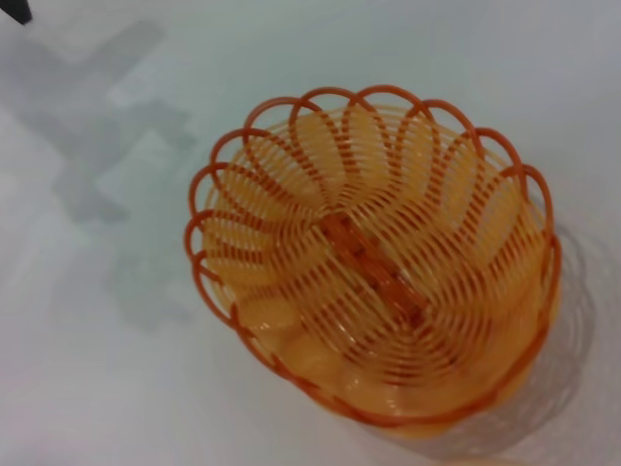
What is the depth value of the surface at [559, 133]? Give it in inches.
That's 12.8 in.
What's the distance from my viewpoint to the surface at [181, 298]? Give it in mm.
328 mm or so.
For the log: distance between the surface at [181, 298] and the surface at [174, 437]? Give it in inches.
About 3.0 in.
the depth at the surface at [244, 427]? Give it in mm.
About 271 mm.
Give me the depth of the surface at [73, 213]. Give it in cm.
Depth: 39.7 cm.
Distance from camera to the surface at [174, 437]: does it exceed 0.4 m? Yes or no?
no
